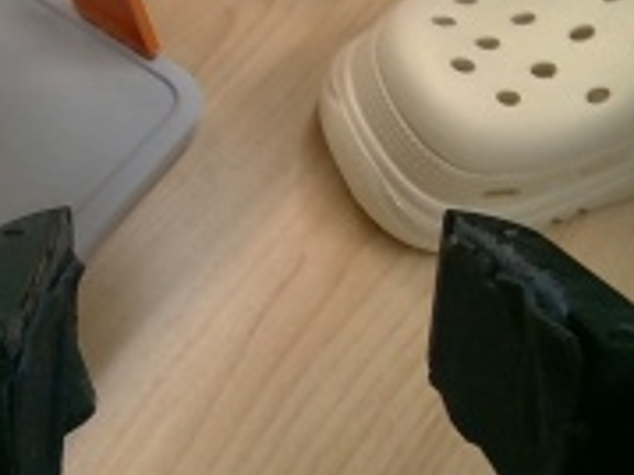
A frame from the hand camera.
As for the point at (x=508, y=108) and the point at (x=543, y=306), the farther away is the point at (x=508, y=108).
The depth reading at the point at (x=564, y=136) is 28.5 cm.
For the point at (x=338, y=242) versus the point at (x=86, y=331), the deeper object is the point at (x=338, y=242).
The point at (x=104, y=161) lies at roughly 27.4 cm from the camera.
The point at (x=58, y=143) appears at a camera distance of 27.1 cm.
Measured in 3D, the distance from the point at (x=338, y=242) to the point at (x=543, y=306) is 21.7 cm.
